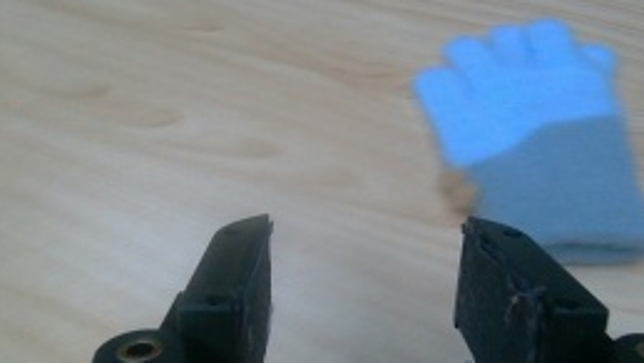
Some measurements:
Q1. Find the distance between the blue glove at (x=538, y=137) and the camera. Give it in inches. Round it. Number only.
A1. 8

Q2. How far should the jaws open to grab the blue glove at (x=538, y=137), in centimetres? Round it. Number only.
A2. 7

